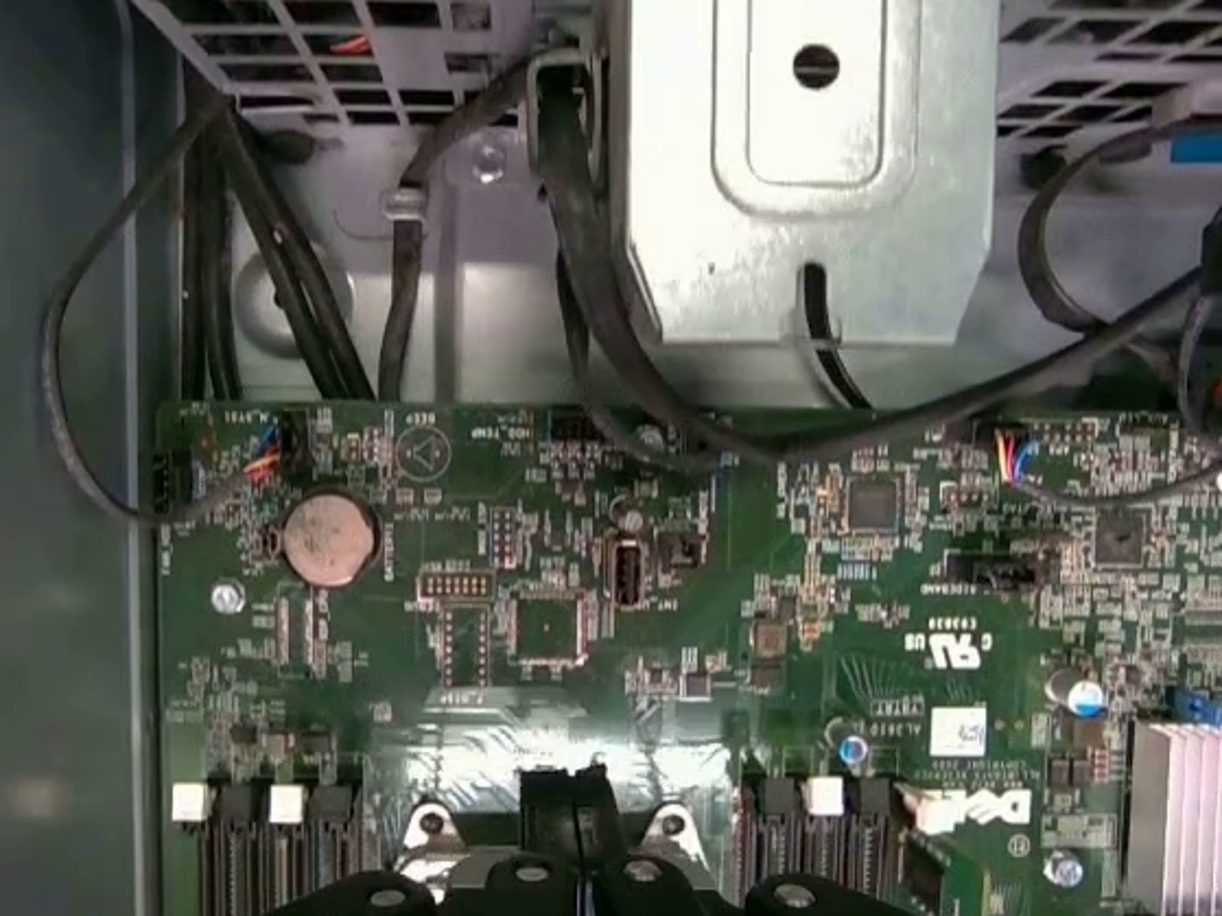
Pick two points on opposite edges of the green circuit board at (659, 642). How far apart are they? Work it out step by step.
Actual span ≈ 23.2 cm
Edge pixels: (160, 572), (1149, 711)
Span in pixels = √((1149 − 160)² + (711 − 572)²) = 999 px
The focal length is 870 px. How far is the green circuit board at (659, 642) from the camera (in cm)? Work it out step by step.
Depth = focal length × actual span / span in pixels = 870 × 23.2 / 999 = 20.2 cm
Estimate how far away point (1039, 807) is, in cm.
20.2
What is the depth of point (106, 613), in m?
0.179
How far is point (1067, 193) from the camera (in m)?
0.209
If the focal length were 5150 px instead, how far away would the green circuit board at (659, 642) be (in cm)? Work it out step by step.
Depth = focal length × actual span / span in pixels = 5150 × 23.2 / 999 = 119.6 cm
